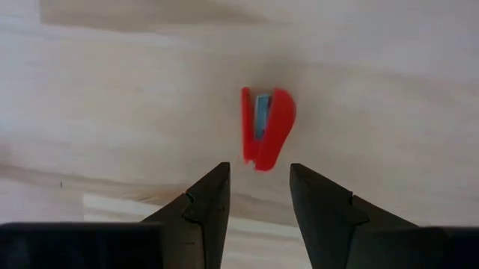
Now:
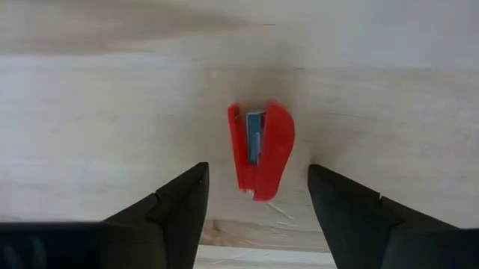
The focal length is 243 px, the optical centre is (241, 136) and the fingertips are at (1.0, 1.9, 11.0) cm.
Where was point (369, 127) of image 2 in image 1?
[357, 118]
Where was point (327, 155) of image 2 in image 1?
[320, 137]
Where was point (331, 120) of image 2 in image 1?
[326, 108]
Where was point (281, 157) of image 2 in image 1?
[281, 136]
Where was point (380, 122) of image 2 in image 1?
[367, 114]
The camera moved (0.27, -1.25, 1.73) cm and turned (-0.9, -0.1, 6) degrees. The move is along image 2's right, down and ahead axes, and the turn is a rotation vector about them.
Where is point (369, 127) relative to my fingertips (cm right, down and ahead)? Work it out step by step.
In image 1: (357, 118)
Lens distortion: small
Without the rotation = (357, 118) rotated by (0.9, 0.1, -6) degrees = (355, 102)
Disparity in y = 102 - 127 = -25 px
Pixels from centre = 102 - 136 = -34 px
Depth = (focal length * move down - pixels from centre * move ahead) / disparity = (243 * (-1.25) - (-34) * 1.73) / (-25) = (-303.75 - (-58.82)) / (-25) = -244.93 / (-25) = 9.8 cm
Right of the camera = (x - centre x) * depth / focal length = (369 - 241) * 9.8 / 243 = 5.2 cm
Down from the camera = (y - centre y) * depth / focal length = (127 - 136) * 9.8 / 243 = -0.4 cm
From the fingertips = (right, down, depth) - fingertips = (5.2, -0.4, 9.8) - (1.0, 1.9, 11.0) = (4.2, -2.3, -1.2) cm
Between the fingers? no
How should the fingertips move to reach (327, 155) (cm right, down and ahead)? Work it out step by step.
In image 1: (320, 137)
Lens distortion: small
Without the rotation = (320, 137) rotated by (0.9, 0.1, -6) degrees = (320, 125)
Disparity in y = 125 - 155 = -30 px
Pixels from centre = 125 - 136 = -11 px
Depth = (focal length * move down - pixels from centre * move ahead) / disparity = (243 * (-1.25) - (-11) * 1.73) / (-30) = (-303.75 - (-19.03)) / (-30) = -284.72 / (-30) = 9.5 cm
Right of the camera = (x - centre x) * depth / focal length = (327 - 241) * 9.5 / 243 = 3.4 cm
Down from the camera = (y - centre y) * depth / focal length = (155 - 136) * 9.5 / 243 = 0.7 cm
From the fingertips = (right, down, depth) - fingertips = (3.4, 0.7, 9.5) - (1.0, 1.9, 11.0) = (2.4, -1.2, -1.5) cm
Between the fingers? maybe
